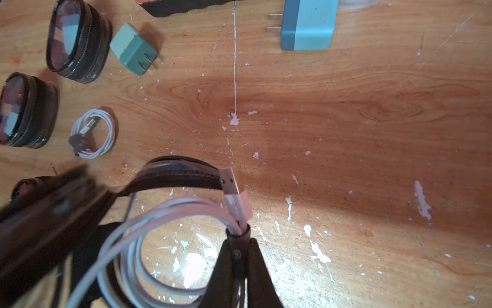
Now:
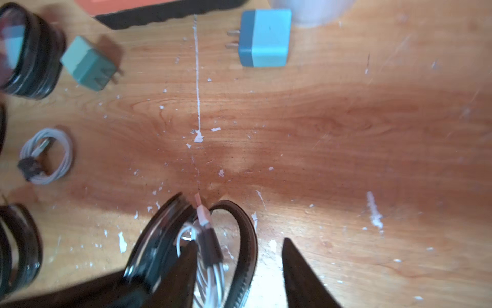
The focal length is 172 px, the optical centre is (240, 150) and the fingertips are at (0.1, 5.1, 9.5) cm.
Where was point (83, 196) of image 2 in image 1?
[123, 172]
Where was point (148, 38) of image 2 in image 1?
[188, 25]
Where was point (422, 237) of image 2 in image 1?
[479, 232]
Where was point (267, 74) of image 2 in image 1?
[308, 58]
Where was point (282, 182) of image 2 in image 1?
[320, 167]
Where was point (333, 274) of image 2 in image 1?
[372, 264]
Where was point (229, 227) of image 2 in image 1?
[262, 209]
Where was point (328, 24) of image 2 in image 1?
[376, 5]
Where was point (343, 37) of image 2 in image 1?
[393, 18]
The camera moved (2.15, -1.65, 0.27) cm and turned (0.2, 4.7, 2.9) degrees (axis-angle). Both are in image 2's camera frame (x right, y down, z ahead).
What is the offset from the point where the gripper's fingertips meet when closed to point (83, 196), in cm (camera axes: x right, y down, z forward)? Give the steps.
Match in image 1: (123, 172)
Lens distortion: small
Corrected for the turn = (123, 172) rotated by (-0.2, -4.7, -2.9) degrees = (102, 181)
Disparity in x = 102 − 83 = 19 px
Pixels from centre = 102 − 240 = -138 px
Depth = (focal length × move right − pixels from centre × move ahead) ÷ disparity = (172 × 2.15 − (-138) × 0.27) ÷ 19 = (369.8 − (-37.26)) ÷ 19 = 407.06 ÷ 19 = 21.4 cm
Right of the camera ≈ -19.5 cm
Down from the camera ≈ 5.4 cm
From the fingertips = (right, down, depth) − fingertips = (-19.5, 5.4, 21.4) − (0.1, 5.1, 9.5) = (-19.6, 0.3, 11.9) cm
Between the fingers? no
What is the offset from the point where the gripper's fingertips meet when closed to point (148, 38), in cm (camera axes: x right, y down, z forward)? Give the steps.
Match in image 1: (188, 25)
Lens distortion: small
Corrected for the turn = (188, 25) rotated by (-0.2, -4.7, -2.9) degrees = (166, 25)
Disparity in x = 166 − 148 = 18 px
Pixels from centre = 166 − 240 = -74 px
Depth = (focal length × move right − pixels from centre × move ahead) ÷ disparity = (172 × 2.15 − (-74) × 0.27) ÷ 18 = (369.8 − (-19.98)) ÷ 18 = 389.78 ÷ 18 = 21.7 cm
Right of the camera ≈ -11.6 cm
Down from the camera ≈ -13.1 cm
From the fingertips = (right, down, depth) − fingertips = (-11.6, -13.1, 21.7) − (0.1, 5.1, 9.5) = (-11.7, -18.2, 12.2) cm
Between the fingers? no
